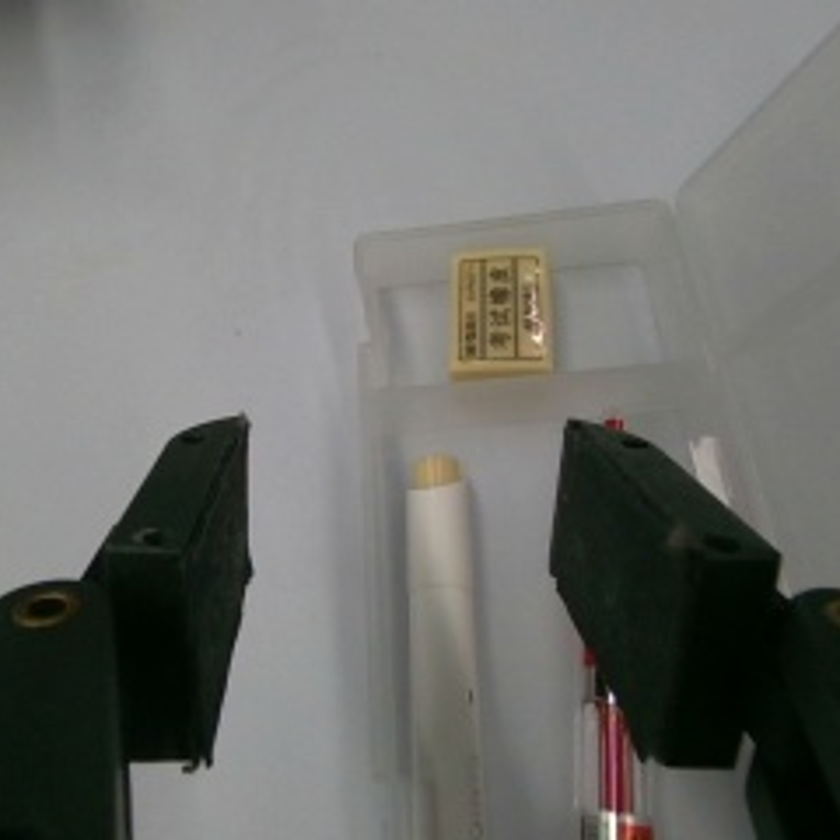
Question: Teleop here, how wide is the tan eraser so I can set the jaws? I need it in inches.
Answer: roughly 0.8 inches

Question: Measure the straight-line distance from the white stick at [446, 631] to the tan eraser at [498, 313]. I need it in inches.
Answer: roughly 2.8 inches

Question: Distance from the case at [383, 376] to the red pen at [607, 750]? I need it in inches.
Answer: roughly 3.6 inches

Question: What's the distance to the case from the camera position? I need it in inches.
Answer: roughly 7.2 inches

